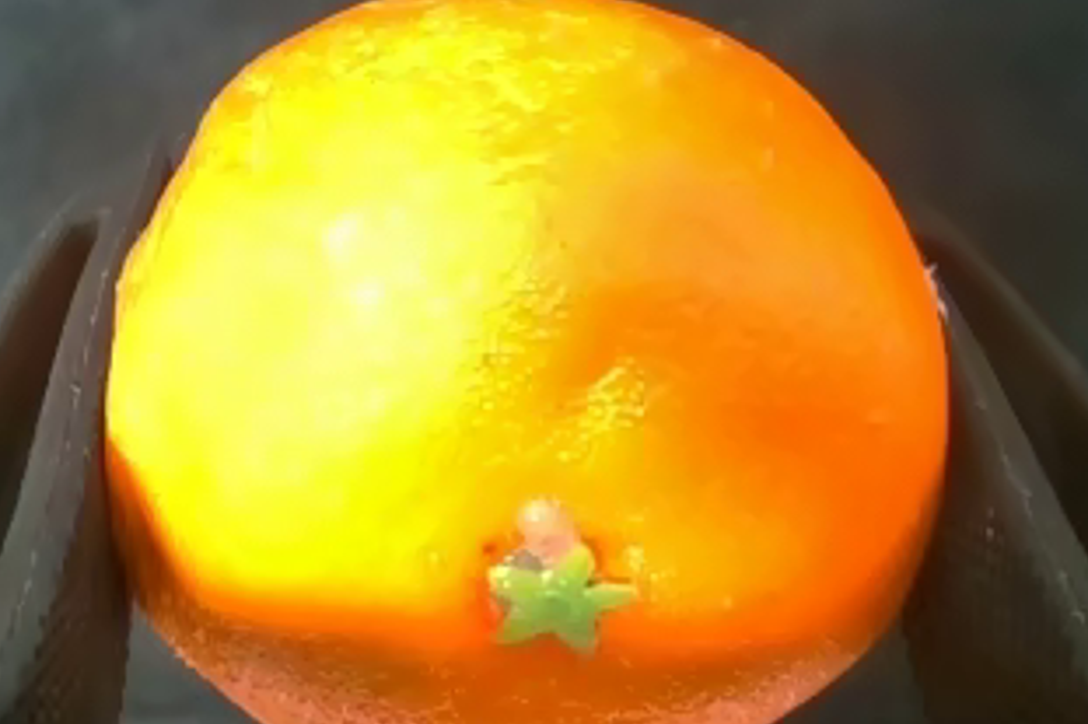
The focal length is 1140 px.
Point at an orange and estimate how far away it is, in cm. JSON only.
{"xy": [533, 362], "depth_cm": 8.1}
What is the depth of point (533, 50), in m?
0.10
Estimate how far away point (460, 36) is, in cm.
9.7
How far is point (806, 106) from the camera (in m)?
0.10
